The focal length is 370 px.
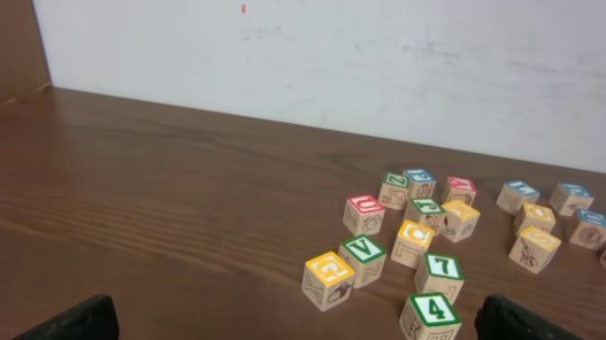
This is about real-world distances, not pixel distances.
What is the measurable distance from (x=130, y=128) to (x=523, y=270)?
53.3cm

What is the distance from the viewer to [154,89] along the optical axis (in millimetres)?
640

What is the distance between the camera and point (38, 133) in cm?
50.5

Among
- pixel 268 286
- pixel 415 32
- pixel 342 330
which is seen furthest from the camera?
pixel 415 32

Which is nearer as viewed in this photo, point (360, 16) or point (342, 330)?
point (342, 330)

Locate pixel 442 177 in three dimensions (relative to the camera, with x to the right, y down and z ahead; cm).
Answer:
(19.2, 1.1, 51.9)

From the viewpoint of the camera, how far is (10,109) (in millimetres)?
561

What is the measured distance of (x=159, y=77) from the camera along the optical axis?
62.9 centimetres

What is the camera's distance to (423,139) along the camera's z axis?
612 mm

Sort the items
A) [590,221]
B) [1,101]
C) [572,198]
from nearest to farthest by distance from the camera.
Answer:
[590,221], [572,198], [1,101]

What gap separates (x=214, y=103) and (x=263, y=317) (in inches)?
17.13

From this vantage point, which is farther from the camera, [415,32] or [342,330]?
[415,32]

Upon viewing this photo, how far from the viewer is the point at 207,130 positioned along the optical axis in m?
0.570

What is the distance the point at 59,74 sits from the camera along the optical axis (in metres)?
0.654

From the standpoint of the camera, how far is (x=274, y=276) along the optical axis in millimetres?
324

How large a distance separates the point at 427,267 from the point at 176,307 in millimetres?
206

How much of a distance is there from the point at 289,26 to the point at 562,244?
45.2cm

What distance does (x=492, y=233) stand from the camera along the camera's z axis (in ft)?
1.362

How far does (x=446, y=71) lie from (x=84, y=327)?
0.575 m

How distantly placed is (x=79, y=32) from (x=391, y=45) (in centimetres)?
50.4

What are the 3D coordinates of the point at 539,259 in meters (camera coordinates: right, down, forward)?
(0.227, 0.086, 0.358)

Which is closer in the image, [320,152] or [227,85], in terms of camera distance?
[320,152]

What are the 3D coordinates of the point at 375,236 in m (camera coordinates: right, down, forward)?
(0.075, 0.069, 0.389)
